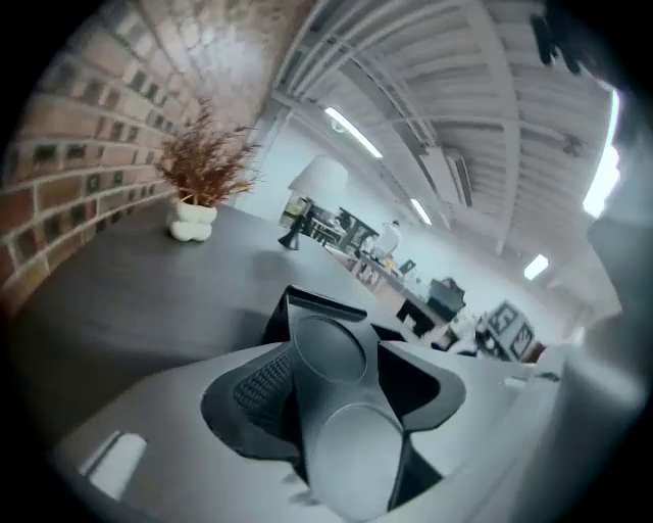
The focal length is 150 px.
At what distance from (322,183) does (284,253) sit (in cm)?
27.4

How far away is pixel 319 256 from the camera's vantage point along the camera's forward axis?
2.319ft

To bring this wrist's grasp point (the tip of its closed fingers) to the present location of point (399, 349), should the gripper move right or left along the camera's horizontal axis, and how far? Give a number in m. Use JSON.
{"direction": "right", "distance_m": 0.040}

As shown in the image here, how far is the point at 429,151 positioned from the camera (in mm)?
1888

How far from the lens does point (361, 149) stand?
3009mm

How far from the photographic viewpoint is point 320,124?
2421 mm

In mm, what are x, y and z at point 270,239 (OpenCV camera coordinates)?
(-225, -87, 562)

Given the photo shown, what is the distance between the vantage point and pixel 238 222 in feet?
1.753

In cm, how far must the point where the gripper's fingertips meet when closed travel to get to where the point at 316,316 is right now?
5.3

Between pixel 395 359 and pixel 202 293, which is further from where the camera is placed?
pixel 202 293

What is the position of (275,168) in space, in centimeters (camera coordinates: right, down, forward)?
(-113.5, -199.3, 285.7)

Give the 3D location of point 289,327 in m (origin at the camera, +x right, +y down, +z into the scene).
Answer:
(-0.038, 0.060, 0.134)

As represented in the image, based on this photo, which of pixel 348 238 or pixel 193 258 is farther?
pixel 348 238

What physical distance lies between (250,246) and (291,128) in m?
3.526

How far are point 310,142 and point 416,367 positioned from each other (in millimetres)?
3879

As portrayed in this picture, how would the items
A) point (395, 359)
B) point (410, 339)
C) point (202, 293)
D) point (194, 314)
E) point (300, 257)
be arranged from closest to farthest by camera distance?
point (395, 359) → point (194, 314) → point (202, 293) → point (410, 339) → point (300, 257)

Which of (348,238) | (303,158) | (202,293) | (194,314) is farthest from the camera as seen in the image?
(348,238)

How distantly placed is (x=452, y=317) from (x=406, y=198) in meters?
4.084

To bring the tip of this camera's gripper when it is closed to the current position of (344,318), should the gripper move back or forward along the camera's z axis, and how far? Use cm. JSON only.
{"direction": "forward", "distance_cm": 7.5}

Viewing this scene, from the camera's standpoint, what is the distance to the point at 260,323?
208mm

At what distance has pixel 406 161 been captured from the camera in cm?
263.0

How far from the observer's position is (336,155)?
3.180m

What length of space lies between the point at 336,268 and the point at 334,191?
1.064ft

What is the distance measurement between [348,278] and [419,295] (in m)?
1.011

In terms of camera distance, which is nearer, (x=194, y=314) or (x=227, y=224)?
(x=194, y=314)

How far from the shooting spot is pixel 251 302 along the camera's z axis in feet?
0.766

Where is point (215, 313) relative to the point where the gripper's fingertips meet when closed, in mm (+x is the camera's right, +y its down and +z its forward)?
(-162, 15, 65)
